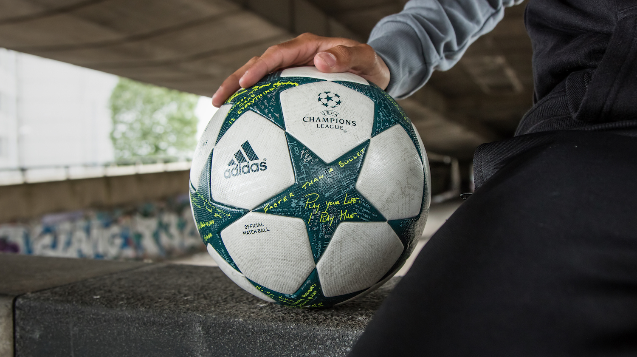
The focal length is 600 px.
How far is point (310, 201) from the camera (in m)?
0.568
